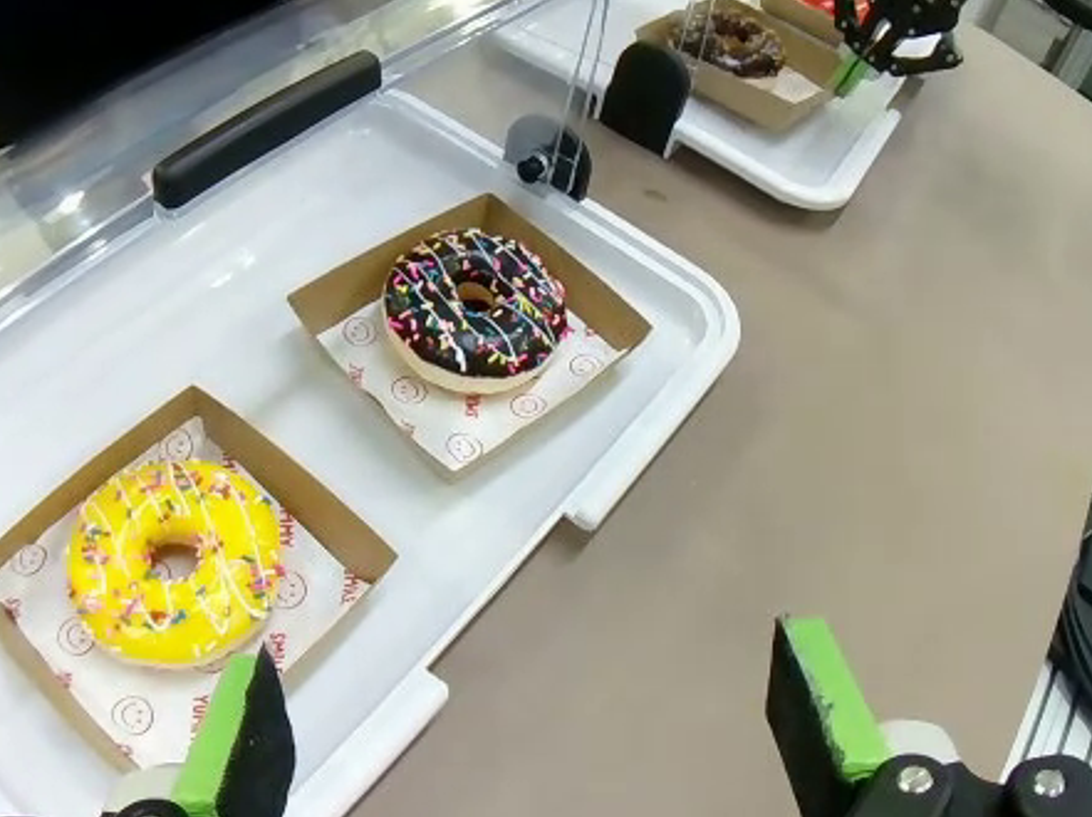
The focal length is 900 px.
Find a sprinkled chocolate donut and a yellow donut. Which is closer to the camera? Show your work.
Sprinkled chocolate donut: at (476, 315), depth ≈ 44.1 cm
Yellow donut: at (201, 508), depth ≈ 35.8 cm
Depths: 35.8 < 44.1
Answer: yellow donut
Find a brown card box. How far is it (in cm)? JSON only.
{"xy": [290, 484], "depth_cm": 38.7}
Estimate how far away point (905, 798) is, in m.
0.086
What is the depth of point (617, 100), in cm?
60.2
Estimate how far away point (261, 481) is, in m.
0.394
